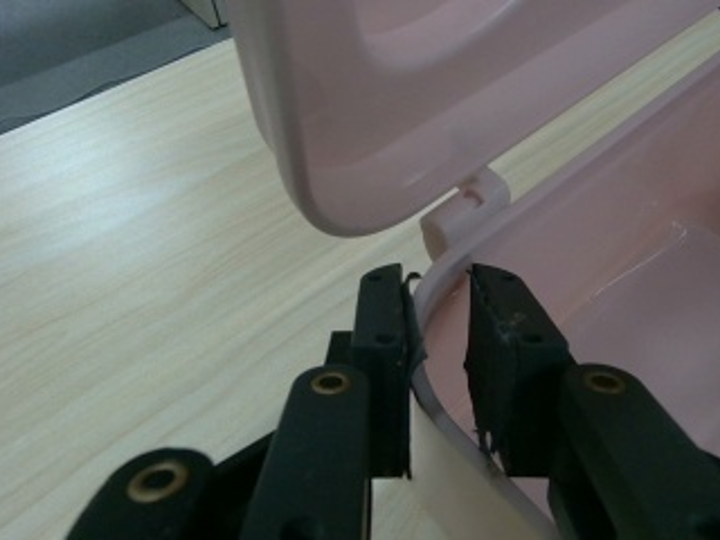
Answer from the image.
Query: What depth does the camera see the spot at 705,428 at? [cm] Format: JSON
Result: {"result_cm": 19}
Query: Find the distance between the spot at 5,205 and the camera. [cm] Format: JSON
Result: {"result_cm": 29}
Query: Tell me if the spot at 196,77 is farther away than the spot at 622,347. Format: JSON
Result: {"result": true}
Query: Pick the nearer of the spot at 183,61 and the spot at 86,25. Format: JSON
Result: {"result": "spot at 183,61"}
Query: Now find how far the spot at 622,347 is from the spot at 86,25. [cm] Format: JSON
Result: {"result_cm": 182}
